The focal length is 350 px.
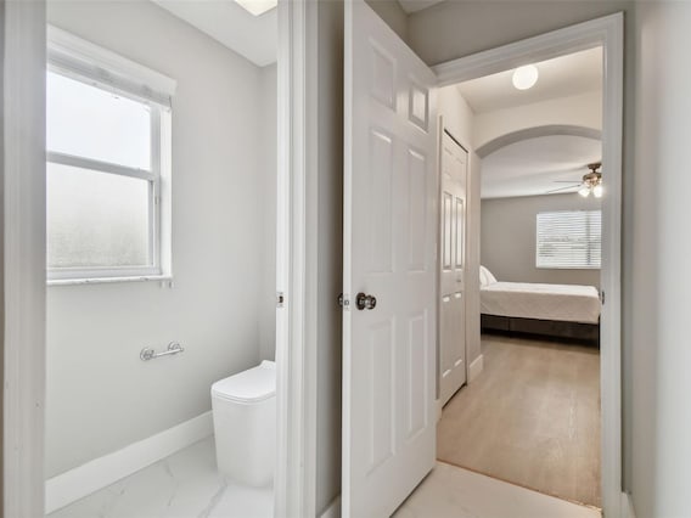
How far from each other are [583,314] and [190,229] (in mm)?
4837

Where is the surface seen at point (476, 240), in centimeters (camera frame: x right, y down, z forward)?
(128, -18, 339)

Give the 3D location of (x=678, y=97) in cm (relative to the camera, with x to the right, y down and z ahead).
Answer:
(80, -39, 82)

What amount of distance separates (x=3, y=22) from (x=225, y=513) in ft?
5.93

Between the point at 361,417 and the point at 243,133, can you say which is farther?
the point at 243,133

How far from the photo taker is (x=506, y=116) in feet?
10.4

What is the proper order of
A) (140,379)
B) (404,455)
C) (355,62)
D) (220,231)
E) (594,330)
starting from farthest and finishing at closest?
1. (594,330)
2. (220,231)
3. (140,379)
4. (404,455)
5. (355,62)

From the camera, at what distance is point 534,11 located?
5.47 ft

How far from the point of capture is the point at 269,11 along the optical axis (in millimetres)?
1972

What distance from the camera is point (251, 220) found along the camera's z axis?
2.53 meters

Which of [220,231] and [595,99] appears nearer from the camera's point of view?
[220,231]

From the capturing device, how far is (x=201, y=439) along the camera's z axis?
217cm

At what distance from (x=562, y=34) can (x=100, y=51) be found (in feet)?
7.13

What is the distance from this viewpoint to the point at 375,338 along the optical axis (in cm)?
139

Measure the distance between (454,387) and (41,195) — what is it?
9.37 feet

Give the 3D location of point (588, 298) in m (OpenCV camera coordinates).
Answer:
(3.21, 0.52, 4.55)

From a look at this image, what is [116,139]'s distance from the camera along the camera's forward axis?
189 cm

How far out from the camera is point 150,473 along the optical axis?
1.82 m

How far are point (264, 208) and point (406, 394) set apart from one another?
5.47 feet

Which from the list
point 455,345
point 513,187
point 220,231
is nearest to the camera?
point 220,231

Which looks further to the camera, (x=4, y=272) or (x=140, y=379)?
(x=140, y=379)

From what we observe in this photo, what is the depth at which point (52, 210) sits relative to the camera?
64.7 inches

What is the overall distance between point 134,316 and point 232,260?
0.70m
